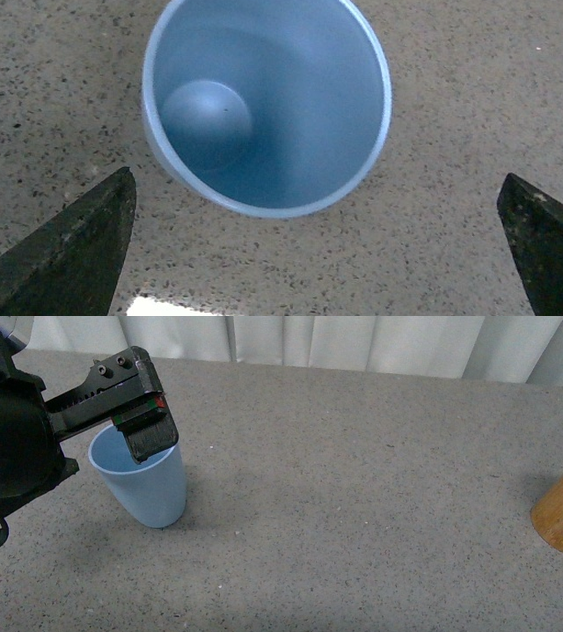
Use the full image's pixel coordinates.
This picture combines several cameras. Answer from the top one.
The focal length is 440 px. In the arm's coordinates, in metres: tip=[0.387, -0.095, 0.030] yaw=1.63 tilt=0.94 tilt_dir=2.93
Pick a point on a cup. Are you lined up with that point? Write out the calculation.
Cup: pixel (270, 90)
Where the gripper would land, going straight down: (281, 200)
Offset right in the image ≈ 0.020 m, after correcting for the viewing angle (in raw pixels, the point is left of the landing spot)
Offset up in the image ≈ 0.062 m
Image right, in the arm's axes = (cos(yaw), sin(yaw)) = (cos(1.63), sin(1.63)) = (-0.059, 0.998)
Image up, in the arm's axes = (-sin(yaw), cos(yaw)) = (-0.998, -0.059)
Move = offset right · image right + offset up · image up = 0.020 · (-0.059, 0.998) + 0.062 · (-0.998, -0.059) = (-0.063, 0.016) m
New position = tip + move = (0.387, -0.095) + (-0.063, 0.016) = (0.324, -0.079) m
Distance to move = √((-0.063)² + 0.016²) = 0.065 m
Lined up (within 0.02 m)? 0.065 ≥ 0.02, so no
